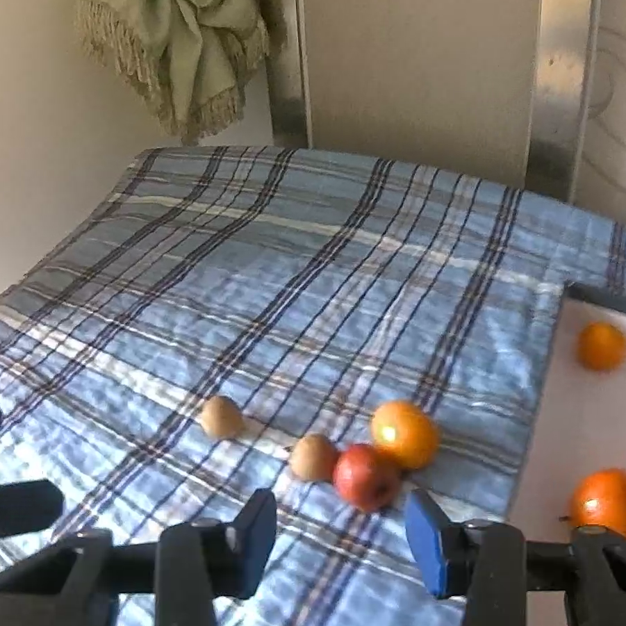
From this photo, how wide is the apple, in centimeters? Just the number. 3.4
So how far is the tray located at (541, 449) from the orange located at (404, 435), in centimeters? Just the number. 8.1
